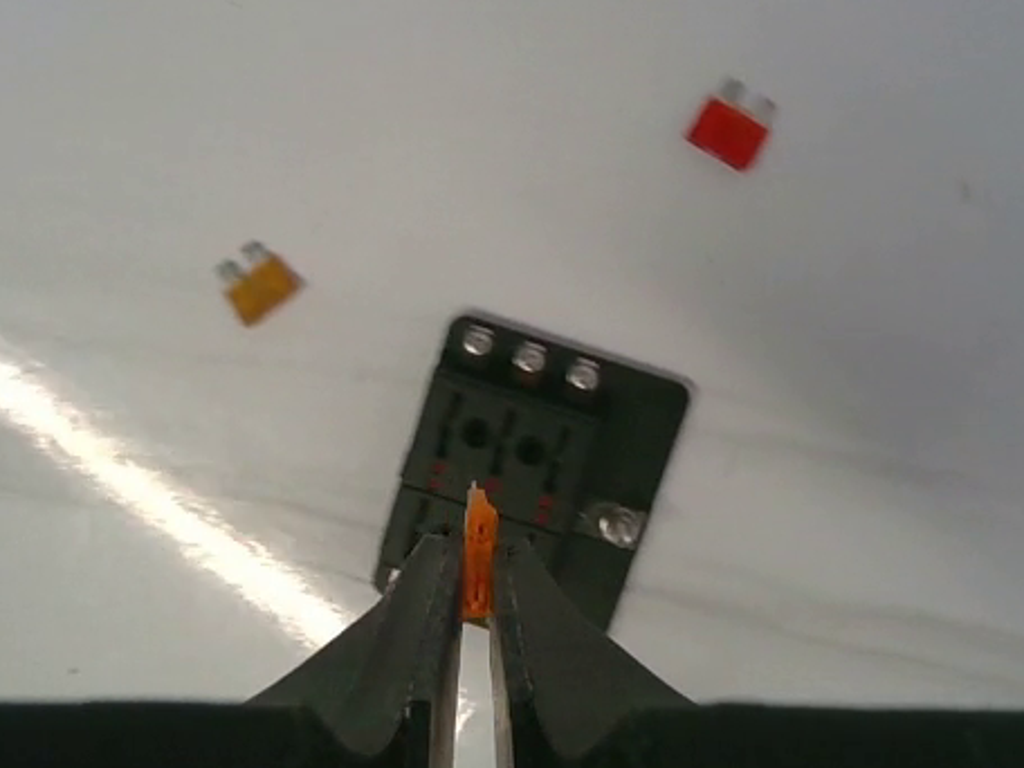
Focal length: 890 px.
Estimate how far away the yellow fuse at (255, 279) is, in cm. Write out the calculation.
True span ~ 1.9 cm
Edge pixels: (229, 300), (282, 259)
Apparent span = sqrt((282 - 229)**2 + (300 - 259)**2) = 67 px
Depth = focal length * true span / apparent span = 890 * 1.9 / 67 = 25.2 cm
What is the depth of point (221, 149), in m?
0.247
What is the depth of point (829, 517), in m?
0.249
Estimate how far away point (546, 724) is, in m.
0.071
